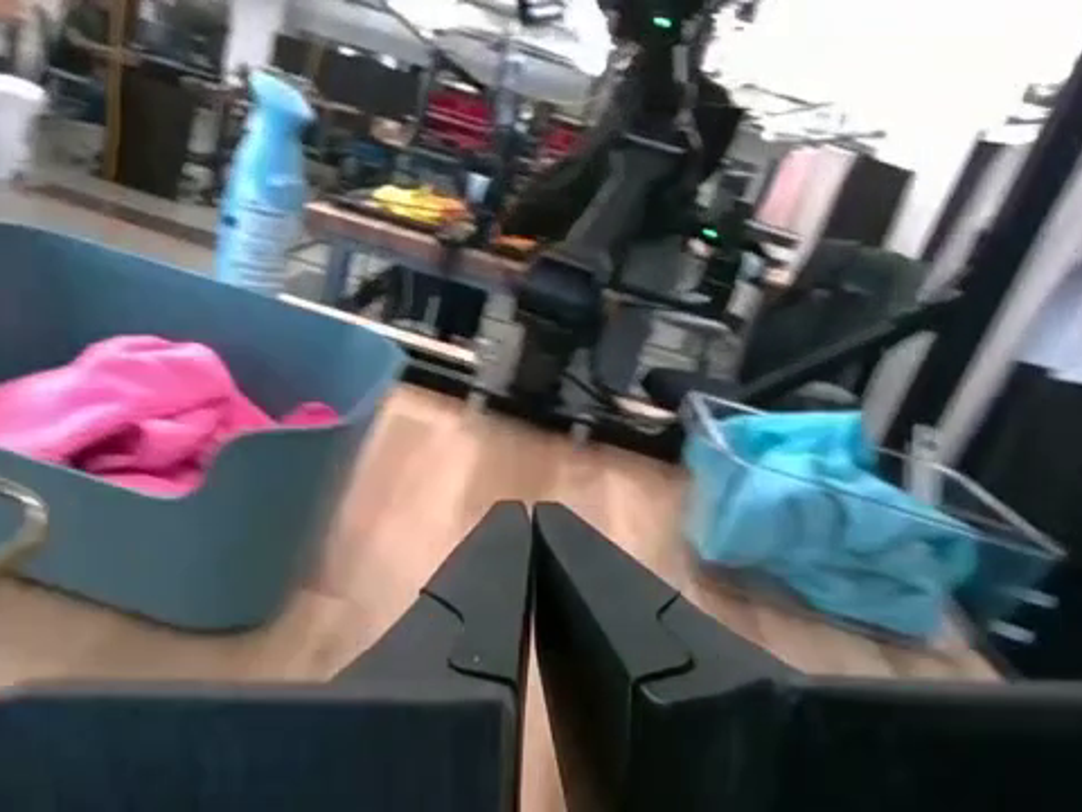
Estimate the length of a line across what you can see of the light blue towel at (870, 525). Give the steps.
Real span ≈ 21.5 cm
Edges: (688, 445), (970, 570)
Apparent span = sqrt((970 - 688)^2 + (570 - 445)^2) = 308 px
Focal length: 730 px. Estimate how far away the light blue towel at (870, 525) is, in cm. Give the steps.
Depth = focal length * real span / apparent span = 730 * 21.5 / 308 = 51.0 cm
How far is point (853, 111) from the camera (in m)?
4.52
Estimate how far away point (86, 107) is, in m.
5.12
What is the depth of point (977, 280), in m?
0.66
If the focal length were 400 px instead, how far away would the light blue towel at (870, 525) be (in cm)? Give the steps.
Depth = focal length * real span / apparent span = 400 * 21.5 / 308 = 27.9 cm
